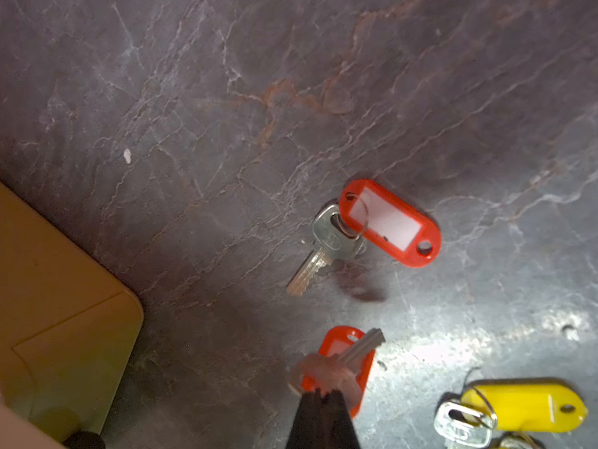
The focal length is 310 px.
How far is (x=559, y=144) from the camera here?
111mm

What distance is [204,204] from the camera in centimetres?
17.4

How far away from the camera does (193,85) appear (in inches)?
6.36

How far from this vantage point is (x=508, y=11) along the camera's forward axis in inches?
4.29

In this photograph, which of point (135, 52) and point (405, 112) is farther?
point (135, 52)

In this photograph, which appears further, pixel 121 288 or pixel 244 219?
pixel 121 288

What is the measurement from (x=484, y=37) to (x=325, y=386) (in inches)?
5.08

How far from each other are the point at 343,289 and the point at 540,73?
4.49 inches

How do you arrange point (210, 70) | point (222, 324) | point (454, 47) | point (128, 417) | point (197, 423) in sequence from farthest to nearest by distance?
point (128, 417) > point (197, 423) > point (222, 324) > point (210, 70) > point (454, 47)

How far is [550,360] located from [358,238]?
0.10 metres

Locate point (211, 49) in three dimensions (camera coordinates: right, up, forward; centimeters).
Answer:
(-4.1, 7.7, 15.4)

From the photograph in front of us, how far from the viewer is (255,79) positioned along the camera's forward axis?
149 mm

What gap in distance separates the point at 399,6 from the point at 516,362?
5.86 inches

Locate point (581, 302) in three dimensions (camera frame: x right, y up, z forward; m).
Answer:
(0.114, -0.029, 0.118)

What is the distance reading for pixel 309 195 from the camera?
0.15 meters

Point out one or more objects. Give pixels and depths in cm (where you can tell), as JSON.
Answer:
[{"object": "table", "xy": [410, 79], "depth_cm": 12.5}, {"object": "red key", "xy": [356, 345]}]

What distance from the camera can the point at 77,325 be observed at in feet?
0.57

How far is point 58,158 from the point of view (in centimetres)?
20.6
